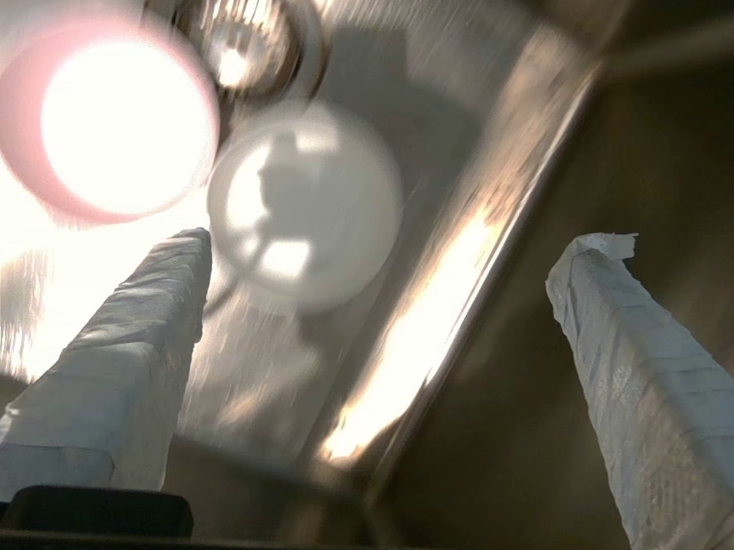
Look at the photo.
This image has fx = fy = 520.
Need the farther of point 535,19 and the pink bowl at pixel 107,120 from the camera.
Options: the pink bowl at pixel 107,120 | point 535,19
point 535,19
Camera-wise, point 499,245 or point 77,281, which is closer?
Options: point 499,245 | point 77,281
point 77,281
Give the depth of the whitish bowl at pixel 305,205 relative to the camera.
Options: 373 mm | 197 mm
373 mm
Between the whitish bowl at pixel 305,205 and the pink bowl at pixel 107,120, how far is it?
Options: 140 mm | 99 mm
140 mm
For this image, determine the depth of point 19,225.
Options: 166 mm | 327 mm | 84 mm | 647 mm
327 mm
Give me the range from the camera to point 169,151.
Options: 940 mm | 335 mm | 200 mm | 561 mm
335 mm
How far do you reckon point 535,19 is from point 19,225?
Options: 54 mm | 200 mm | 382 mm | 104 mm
382 mm
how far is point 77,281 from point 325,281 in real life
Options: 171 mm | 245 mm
171 mm
